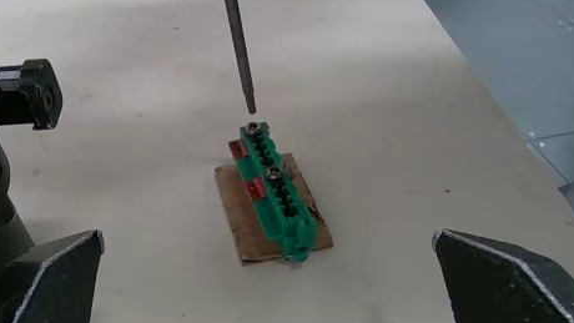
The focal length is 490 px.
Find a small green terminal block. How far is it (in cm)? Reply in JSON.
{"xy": [286, 217], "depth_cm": 14.4}
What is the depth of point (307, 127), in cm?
18.2
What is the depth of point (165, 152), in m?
0.176
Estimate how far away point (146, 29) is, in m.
0.235
